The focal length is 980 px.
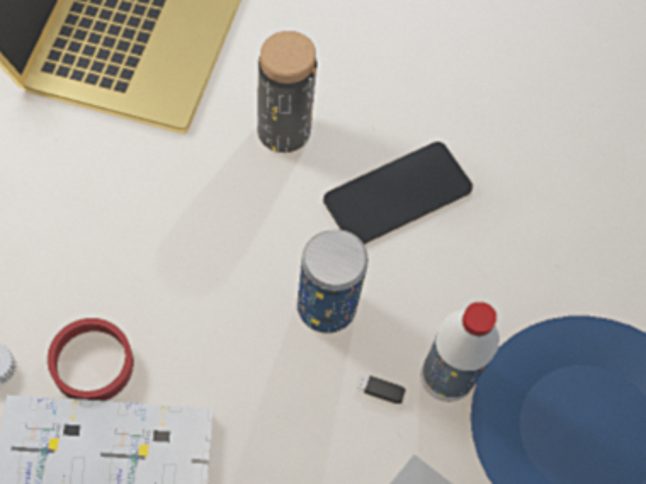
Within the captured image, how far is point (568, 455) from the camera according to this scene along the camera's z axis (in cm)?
102.1

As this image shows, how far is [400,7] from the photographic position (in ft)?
4.191

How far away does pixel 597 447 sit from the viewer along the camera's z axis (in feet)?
3.370

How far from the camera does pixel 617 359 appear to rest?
3.507 feet

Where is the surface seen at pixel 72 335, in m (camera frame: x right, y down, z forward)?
(-0.271, 0.100, 1.039)

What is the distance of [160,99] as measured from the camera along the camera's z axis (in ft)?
3.877

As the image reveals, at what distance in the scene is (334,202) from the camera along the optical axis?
44.69 inches

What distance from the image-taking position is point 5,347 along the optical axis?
1.019m

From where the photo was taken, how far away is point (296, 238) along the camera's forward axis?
3.677 feet

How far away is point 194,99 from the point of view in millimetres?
1184
